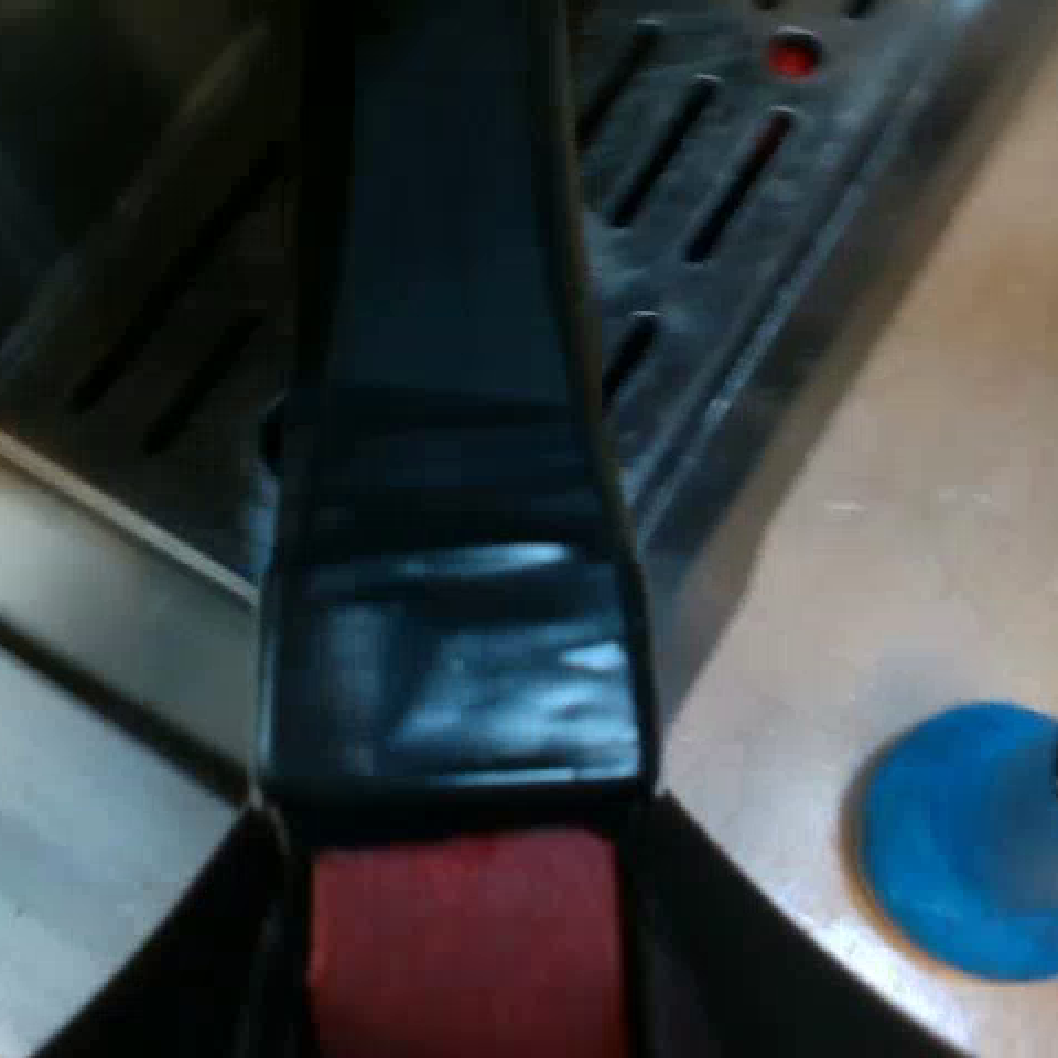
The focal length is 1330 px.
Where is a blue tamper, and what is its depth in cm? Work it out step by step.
Pixel: (977, 840)
Edges: (972, 704), (972, 977)
Size in the image = 977 - 704 = 273 px
Actual size ~ 4.9 cm
Distance = focal length * actual size / size in the image = 1330 * 4.9 / 273 = 23.9 cm
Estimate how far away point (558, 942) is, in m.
0.085
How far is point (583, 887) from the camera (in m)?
0.086
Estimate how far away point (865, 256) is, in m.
0.239
